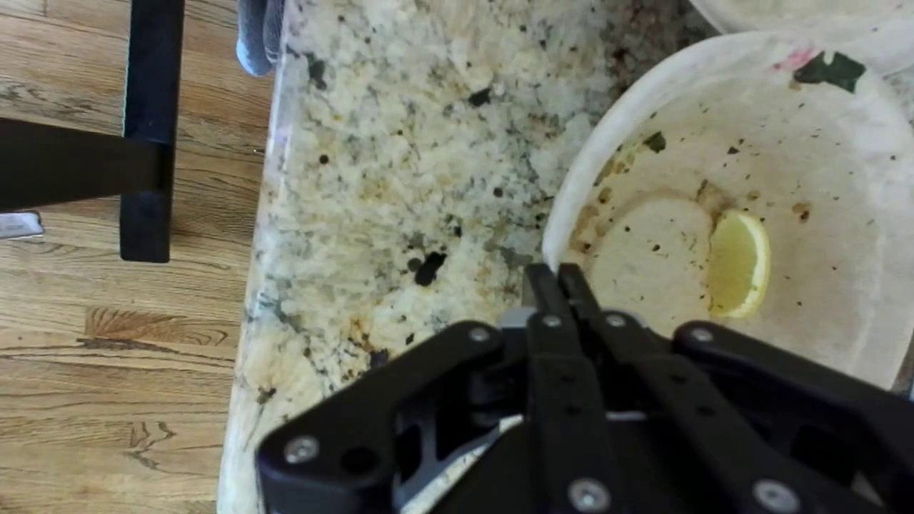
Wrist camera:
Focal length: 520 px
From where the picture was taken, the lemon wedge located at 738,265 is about 24 cm away.
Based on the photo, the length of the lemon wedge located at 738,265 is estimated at 5 cm.
